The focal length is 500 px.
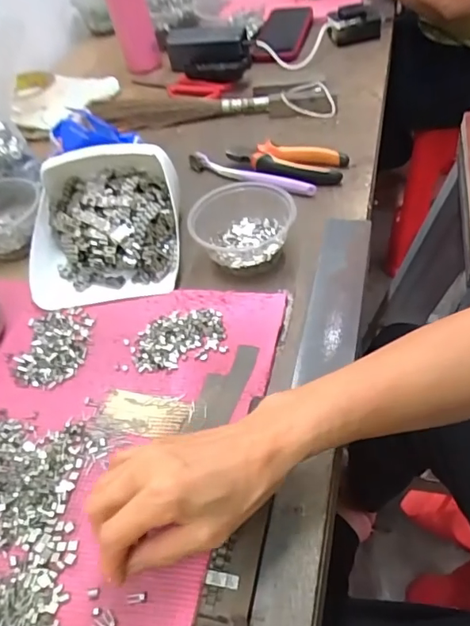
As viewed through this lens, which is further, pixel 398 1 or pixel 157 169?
pixel 398 1

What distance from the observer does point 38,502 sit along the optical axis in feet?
1.224

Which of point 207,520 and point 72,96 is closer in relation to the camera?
point 207,520

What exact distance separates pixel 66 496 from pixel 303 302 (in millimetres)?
263

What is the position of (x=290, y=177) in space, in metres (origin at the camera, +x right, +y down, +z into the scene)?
(0.067, -0.159, 0.598)

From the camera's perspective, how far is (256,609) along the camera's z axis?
12.31 inches

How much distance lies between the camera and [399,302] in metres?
1.009

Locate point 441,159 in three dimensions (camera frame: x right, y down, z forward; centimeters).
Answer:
(49.0, -36.2, 117.2)

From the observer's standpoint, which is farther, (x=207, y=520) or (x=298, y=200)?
(x=298, y=200)

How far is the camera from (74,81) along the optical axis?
0.846 meters

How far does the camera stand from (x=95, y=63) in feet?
3.726

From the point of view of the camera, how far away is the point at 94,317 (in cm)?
49.9

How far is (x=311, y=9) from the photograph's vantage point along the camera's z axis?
3.216ft

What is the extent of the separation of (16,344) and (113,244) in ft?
0.444

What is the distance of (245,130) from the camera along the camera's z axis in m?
0.754

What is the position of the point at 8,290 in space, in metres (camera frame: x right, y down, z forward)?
(-0.239, -0.022, 0.552)

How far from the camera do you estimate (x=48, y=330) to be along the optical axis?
1.611 feet

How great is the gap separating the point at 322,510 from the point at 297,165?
42.0 cm

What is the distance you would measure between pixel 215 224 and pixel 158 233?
63 mm

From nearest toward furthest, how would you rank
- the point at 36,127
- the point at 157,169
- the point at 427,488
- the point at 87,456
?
the point at 87,456
the point at 157,169
the point at 36,127
the point at 427,488

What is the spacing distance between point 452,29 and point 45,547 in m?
1.118

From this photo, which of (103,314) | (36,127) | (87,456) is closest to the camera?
(87,456)

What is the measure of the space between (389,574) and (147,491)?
32.95 inches
